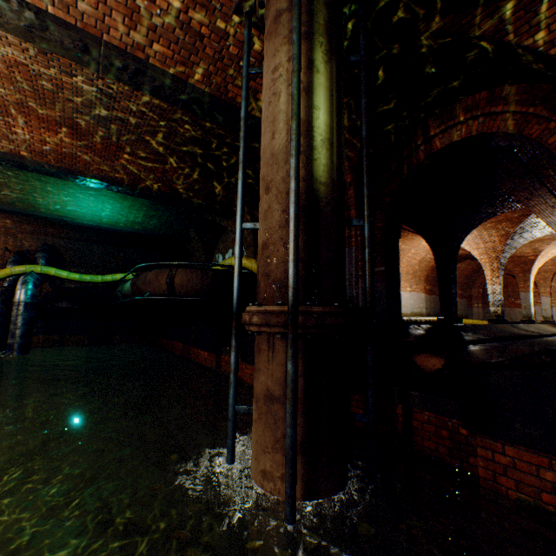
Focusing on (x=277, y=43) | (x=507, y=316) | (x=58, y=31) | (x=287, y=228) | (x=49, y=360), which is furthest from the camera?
(x=507, y=316)

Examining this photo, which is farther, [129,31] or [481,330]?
[481,330]

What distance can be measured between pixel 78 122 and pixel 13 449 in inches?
457

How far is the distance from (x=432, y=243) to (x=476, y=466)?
29.6 feet

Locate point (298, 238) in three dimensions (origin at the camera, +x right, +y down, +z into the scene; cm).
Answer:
(18, -36, 252)

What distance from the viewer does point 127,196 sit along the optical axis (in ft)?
33.7

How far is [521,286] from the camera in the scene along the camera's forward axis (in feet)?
53.2

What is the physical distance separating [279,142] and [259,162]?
5104 mm

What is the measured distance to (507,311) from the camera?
2102 cm

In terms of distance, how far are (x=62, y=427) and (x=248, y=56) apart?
16014mm

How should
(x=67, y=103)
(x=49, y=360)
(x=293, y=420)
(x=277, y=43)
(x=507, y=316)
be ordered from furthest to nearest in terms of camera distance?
(x=507, y=316) > (x=49, y=360) > (x=67, y=103) > (x=277, y=43) > (x=293, y=420)

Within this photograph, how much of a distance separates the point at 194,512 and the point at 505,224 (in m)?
15.3

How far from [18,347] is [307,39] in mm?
13271

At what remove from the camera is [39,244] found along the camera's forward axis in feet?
49.1

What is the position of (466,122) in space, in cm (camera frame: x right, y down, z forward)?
(369, -302, 542)

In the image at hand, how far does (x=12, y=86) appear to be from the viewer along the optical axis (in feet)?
17.8

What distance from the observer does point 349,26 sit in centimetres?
418

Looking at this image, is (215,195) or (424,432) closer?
(424,432)

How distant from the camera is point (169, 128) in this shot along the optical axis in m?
6.45

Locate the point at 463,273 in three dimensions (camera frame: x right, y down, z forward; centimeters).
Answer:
(1425, -37, 2136)

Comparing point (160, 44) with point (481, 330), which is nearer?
point (160, 44)

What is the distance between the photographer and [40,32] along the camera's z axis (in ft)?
12.7

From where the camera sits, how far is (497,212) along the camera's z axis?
1030cm
